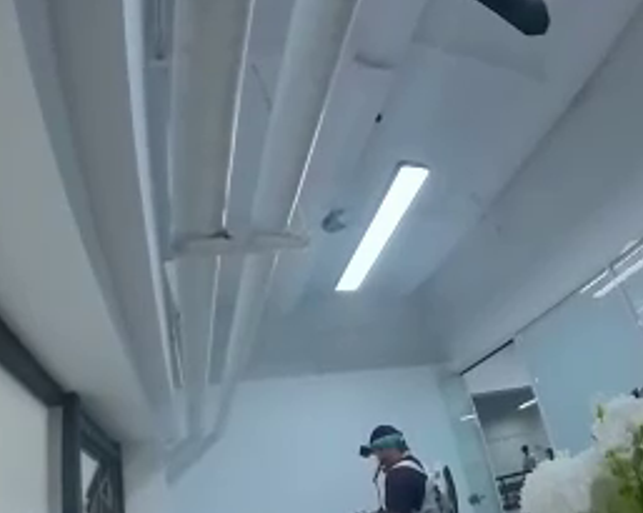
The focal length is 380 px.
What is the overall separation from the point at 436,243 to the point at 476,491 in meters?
2.296

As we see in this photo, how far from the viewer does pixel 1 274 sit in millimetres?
640

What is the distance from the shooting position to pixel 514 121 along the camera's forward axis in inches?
103.99

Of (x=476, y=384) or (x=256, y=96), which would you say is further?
(x=476, y=384)

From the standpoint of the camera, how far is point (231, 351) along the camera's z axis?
1.672m

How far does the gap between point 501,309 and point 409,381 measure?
1.097 m

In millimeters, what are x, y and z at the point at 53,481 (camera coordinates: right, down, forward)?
(-905, 715, 907)

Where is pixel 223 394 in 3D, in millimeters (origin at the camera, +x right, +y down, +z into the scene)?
(-572, 801, 2077)

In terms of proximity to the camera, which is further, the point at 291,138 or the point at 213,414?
the point at 213,414

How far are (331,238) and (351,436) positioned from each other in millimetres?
1688

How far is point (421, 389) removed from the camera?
11.716 ft

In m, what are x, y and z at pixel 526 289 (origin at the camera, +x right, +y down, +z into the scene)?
(1.727, 0.194, 3.137)

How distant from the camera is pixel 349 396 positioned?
3.300 m

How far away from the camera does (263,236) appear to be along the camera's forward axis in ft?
3.628

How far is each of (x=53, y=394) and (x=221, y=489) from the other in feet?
6.534

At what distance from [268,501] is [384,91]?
2907 millimetres

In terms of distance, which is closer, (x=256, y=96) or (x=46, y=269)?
(x=46, y=269)

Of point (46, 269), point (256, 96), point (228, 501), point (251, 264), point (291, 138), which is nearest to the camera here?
point (46, 269)

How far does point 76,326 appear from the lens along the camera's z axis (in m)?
0.856

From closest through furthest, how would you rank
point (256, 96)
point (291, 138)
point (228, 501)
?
point (291, 138), point (256, 96), point (228, 501)

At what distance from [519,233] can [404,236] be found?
0.950 m

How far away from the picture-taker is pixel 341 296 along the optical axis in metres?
3.976

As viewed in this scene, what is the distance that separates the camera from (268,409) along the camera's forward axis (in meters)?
3.030
